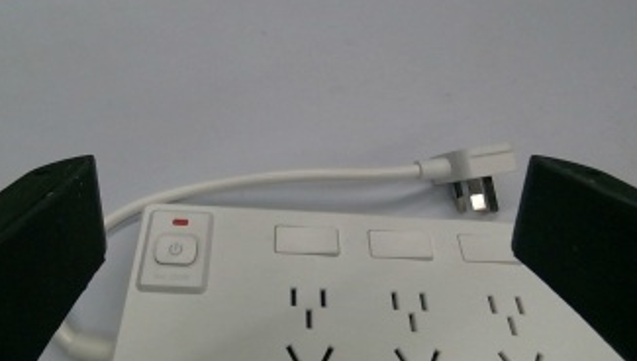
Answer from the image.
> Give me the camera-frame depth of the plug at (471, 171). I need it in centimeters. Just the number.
22.9
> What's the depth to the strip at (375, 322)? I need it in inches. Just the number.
7.2
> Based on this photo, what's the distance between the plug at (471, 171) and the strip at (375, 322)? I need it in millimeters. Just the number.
97
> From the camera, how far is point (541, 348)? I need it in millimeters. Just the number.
188
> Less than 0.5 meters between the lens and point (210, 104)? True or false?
True
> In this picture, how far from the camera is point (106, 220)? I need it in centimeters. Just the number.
20.7
